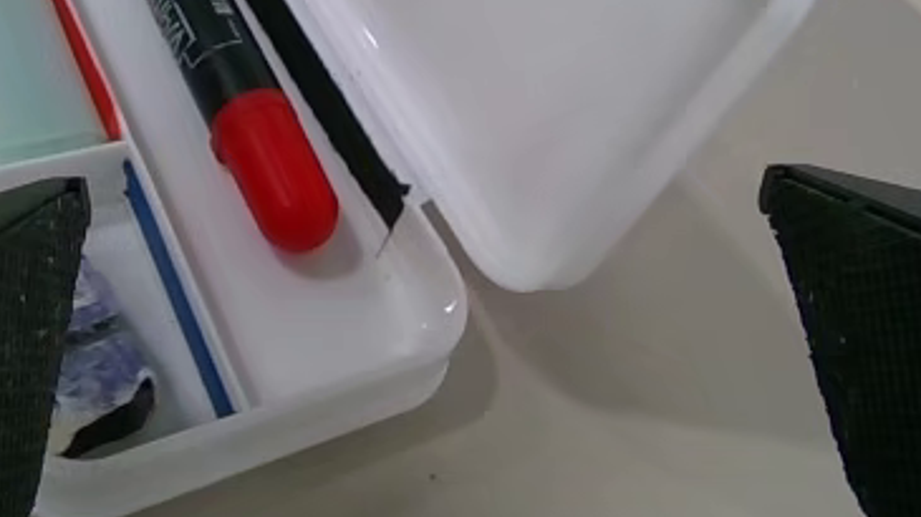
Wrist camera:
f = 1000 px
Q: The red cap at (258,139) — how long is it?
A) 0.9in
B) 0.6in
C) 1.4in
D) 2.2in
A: C)
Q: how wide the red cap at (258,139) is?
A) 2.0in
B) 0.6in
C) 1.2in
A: B)
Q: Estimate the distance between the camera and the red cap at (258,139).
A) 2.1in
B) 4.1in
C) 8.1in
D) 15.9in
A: C)
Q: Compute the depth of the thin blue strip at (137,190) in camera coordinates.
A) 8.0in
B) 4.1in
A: A)
